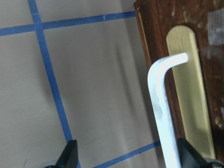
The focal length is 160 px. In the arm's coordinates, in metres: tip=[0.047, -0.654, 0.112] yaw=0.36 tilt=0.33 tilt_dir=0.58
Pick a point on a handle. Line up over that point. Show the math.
Handle: pixel (161, 105)
Going straight down, the gripper lands at: (98, 116)
Gap right in the picture: about 0.025 m
Gap up in the picture: about 0.039 m
Picture right, in the arm's axes = (cos(yaw), sin(yaw)) = (cos(0.36), sin(0.36)) = (0.936, 0.352)
Picture up, in the arm's axes = (-sin(yaw), cos(yaw)) = (-0.352, 0.936)
Move = gap right * picture right + gap up * picture up = 0.025 * (0.936, 0.352) + 0.039 * (-0.352, 0.936) = (0.010, 0.045) m
New position = tip + move = (0.047, -0.654) + (0.010, 0.045) = (0.057, -0.609) m
Distance to move = sqrt(0.010^2 + 0.045^2) = 0.046 m
Already lined up (within 0.02 m)? 0.046 >= 0.02, so no
